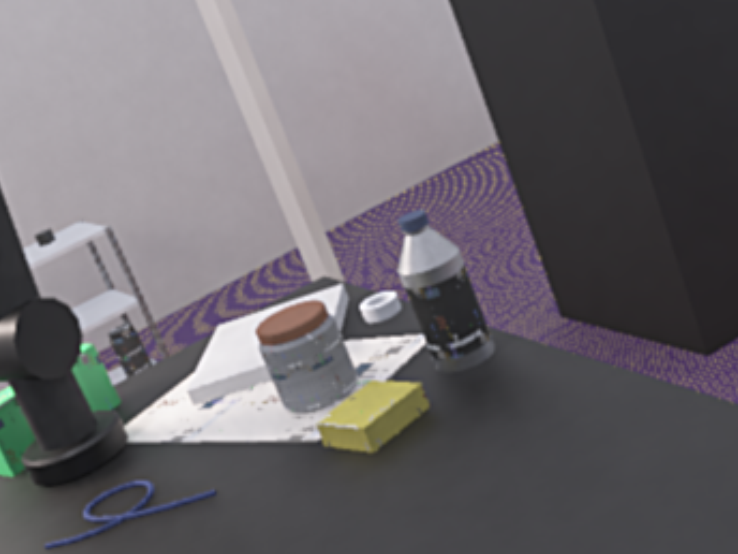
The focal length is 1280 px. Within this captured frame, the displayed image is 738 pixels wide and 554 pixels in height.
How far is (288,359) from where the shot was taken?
1.36m

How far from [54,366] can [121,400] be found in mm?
246

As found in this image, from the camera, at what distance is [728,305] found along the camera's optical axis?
2830mm

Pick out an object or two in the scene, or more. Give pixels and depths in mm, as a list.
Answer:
- box (372, 415): 1251 mm
- jar (305, 357): 1362 mm
- bottle (443, 297): 1322 mm

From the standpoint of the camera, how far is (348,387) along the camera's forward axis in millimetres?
1390

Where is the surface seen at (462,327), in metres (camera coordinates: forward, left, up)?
(1.334, -0.097, -0.053)

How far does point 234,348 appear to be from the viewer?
1618 millimetres

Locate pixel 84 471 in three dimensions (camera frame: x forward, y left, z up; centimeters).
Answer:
(145.8, 32.4, -22.1)

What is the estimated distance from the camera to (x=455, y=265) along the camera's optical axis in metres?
1.32

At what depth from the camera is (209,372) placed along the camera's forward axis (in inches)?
61.79

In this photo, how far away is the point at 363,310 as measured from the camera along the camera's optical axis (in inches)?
62.79

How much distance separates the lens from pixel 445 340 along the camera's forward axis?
52.71 inches
